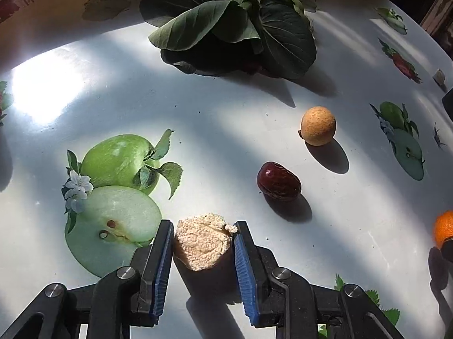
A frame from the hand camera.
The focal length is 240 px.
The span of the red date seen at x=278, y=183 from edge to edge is 1.9 centimetres.
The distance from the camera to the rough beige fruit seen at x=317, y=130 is 14.6 centimetres.
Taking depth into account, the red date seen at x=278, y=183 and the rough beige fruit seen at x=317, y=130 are 5.0 centimetres apart.
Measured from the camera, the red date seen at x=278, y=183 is 13.3 centimetres away.
